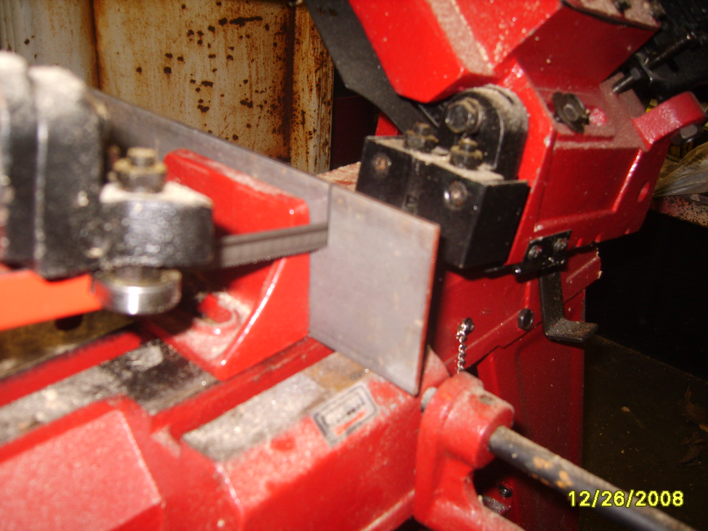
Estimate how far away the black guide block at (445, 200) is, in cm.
34.8
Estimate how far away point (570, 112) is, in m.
0.340
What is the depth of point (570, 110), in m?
0.340
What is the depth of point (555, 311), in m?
0.405
